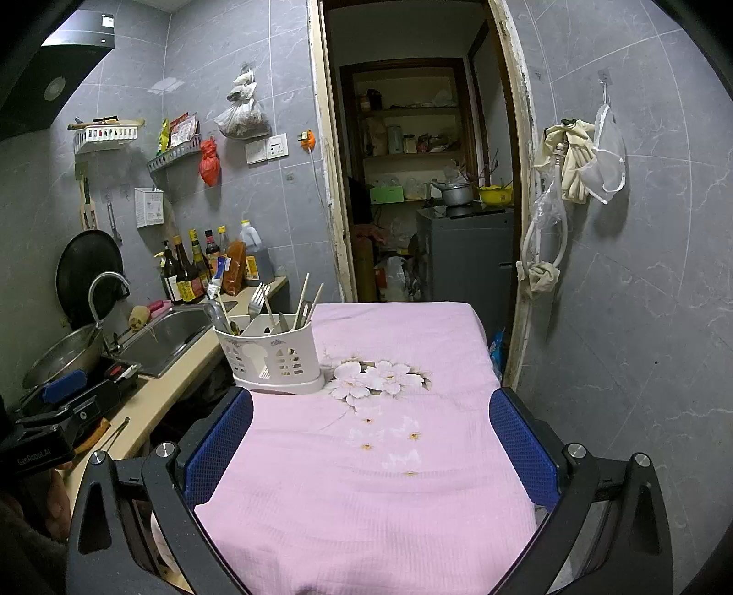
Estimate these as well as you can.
what is distance between point x=418, y=248 and the pink tablecloth at x=376, y=457
Use cm. Reply in plain English. Answer: It's about 152.5cm.
Find the distance between the white plastic utensil caddy at x=270, y=357 and point x=459, y=87. Use cm. Reply in plain English. Answer: It's about 222.3cm.
Which one is closer to the lens, the pink tablecloth at x=376, y=457 or point x=452, y=254, in this image? Reply in plain English. Answer: Looks like the pink tablecloth at x=376, y=457.
Tell me the distance from the viewpoint to the fork at x=257, y=298. Use cm. Reply in plain English. Answer: The fork at x=257, y=298 sits about 48.0cm away.
Give me the depth of the white plastic utensil caddy at x=270, y=357. Use cm. Reply in plain English. Answer: The camera is 43.3cm from the white plastic utensil caddy at x=270, y=357.
From the camera, how far is point x=421, y=272? Use cm. Reply in plain English. Answer: Point x=421, y=272 sits about 178.4cm away.
Estimate the camera's range to point x=459, y=87. Use cm. Reply in plain English. Answer: The depth is 153.8cm.
